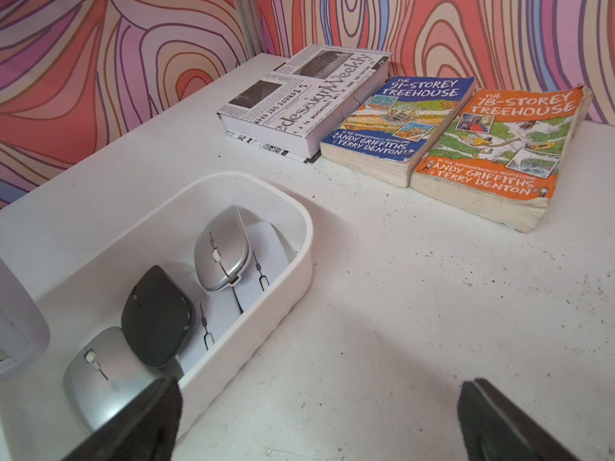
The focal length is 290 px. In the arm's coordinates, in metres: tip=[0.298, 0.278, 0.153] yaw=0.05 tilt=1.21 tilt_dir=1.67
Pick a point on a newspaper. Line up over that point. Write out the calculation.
Newspaper: pixel (300, 93)
Spot straight below the gripper: (349, 459)
Offset right in the picture ≈ -0.054 m
Offset up in the picture ≈ 0.426 m
Picture right, in the arm's axes = (cos(yaw), sin(yaw)) = (cos(0.05), sin(0.05)) = (0.999, 0.050)
Picture up, in the arm's axes = (-sin(yaw), cos(yaw)) = (-0.050, 0.999)
Move = offset right × picture right + offset up × picture up = -0.054 × (0.999, 0.050) + 0.426 × (-0.050, 0.999) = (-0.075, 0.423) m
Target = tip + move = (0.298, 0.278) + (-0.075, 0.423) = (0.223, 0.701) m
Length of the move = √((-0.075)² + 0.423²) = 0.430 m
Lined up already (within 0.02 m)? 0.430 ≥ 0.02, so no
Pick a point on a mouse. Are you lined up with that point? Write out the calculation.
Mouse: pixel (107, 376)
Spot straight below the gripper: (349, 459)
Offset right in the picture ≈ -0.197 m
Offset up in the picture ≈ 0.050 m
Picture right, in the arm's axes = (cos(yaw), sin(yaw)) = (cos(0.05), sin(0.05)) = (0.999, 0.050)
Picture up, in the arm's axes = (-sin(yaw), cos(yaw)) = (-0.050, 0.999)
Move = offset right × picture right + offset up × picture up = -0.197 × (0.999, 0.050) + 0.050 × (-0.050, 0.999) = (-0.199, 0.040) m
Target = tip + move = (0.298, 0.278) + (-0.199, 0.040) = (0.099, 0.318) m
Length of the move = √((-0.199)² + 0.040²) = 0.203 m
Lined up (within 0.02 m)? 0.203 ≥ 0.02, so no
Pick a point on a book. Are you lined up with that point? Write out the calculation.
Book: pixel (490, 169)
Spot straight below the gripper: (349, 459)
Offset right in the picture ≈ 0.164 m
Offset up in the picture ≈ 0.229 m
Picture right, in the arm's axes = (cos(yaw), sin(yaw)) = (cos(0.05), sin(0.05)) = (0.999, 0.050)
Picture up, in the arm's axes = (-sin(yaw), cos(yaw)) = (-0.050, 0.999)
Move = offset right × picture right + offset up × picture up = 0.164 × (0.999, 0.050) + 0.229 × (-0.050, 0.999) = (0.152, 0.237) m
Target = tip + move = (0.298, 0.278) + (0.152, 0.237) = (0.450, 0.515) m
Length of the move = √(0.152² + 0.237²) = 0.282 m
Lined up (within 0.02 m)? 0.282 ≥ 0.02, so no
